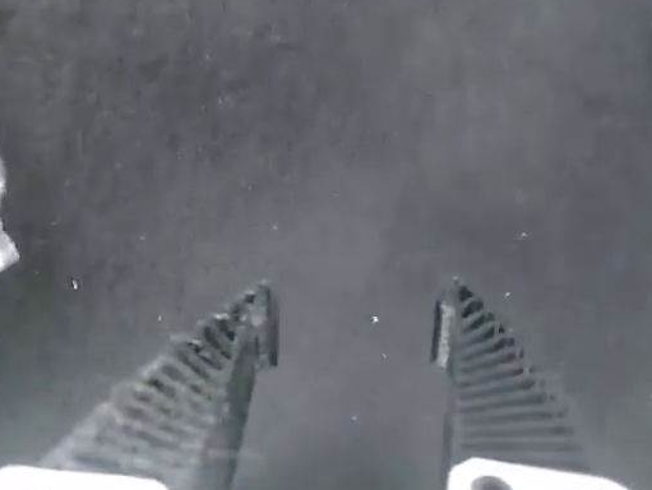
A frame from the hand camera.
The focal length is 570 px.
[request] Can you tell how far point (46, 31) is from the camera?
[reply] Around 18.8 cm.
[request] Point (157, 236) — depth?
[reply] Around 19.5 cm.
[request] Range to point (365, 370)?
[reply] Around 20.5 cm.
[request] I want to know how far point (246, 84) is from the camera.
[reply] Around 19.5 cm.
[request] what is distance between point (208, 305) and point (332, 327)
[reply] Around 4.4 cm.
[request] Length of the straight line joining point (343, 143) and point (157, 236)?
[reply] Around 7.1 cm.
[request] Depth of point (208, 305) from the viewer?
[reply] Around 19.8 cm.
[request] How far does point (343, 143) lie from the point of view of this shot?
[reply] Around 19.9 cm.
